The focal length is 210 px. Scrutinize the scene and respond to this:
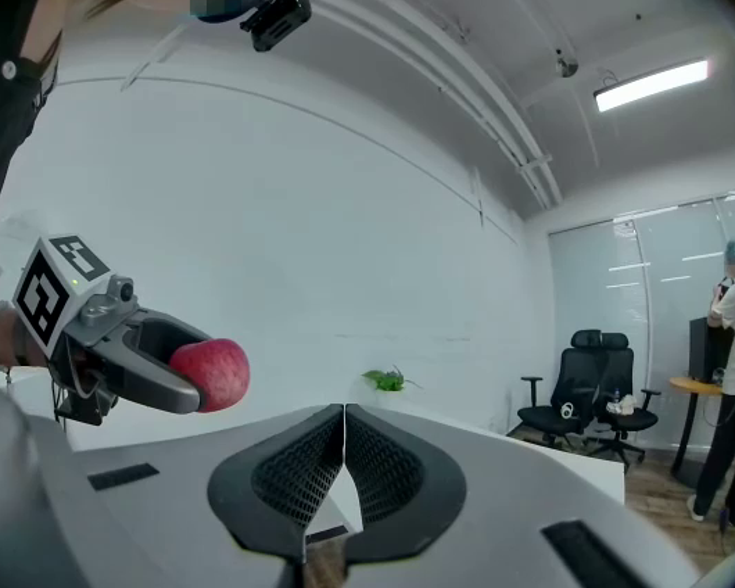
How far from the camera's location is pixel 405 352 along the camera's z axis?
1045mm

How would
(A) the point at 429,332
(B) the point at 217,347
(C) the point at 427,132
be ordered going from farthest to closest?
(C) the point at 427,132
(A) the point at 429,332
(B) the point at 217,347

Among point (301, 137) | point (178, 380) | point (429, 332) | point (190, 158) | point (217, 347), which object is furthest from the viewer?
point (429, 332)

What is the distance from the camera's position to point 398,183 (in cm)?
114.5

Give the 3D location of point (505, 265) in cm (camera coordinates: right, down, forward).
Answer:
(134.1, -27.9, 184.8)

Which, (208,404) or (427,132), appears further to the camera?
(427,132)

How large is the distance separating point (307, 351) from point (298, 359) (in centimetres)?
4.5

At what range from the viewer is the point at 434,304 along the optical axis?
1.20 metres

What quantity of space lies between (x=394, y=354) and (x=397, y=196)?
859 millimetres

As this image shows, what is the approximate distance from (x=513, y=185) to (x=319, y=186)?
2.96 meters

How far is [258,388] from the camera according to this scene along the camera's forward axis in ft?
2.16

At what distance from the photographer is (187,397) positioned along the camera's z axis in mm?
111

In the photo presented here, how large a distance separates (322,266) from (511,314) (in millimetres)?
1888

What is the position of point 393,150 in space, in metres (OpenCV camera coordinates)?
(0.168, -0.889, 1.156)

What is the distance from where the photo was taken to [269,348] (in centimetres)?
69.9

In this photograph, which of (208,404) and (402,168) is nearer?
(208,404)

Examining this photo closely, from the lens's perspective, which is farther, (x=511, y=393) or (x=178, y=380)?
(x=511, y=393)

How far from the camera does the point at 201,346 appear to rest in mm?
146

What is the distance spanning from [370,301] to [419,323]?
0.34m

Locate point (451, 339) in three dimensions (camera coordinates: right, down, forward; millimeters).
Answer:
(531, 282, 1265)

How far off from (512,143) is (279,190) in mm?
1989

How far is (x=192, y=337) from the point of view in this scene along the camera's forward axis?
0.19 meters

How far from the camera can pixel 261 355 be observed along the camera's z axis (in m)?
0.68
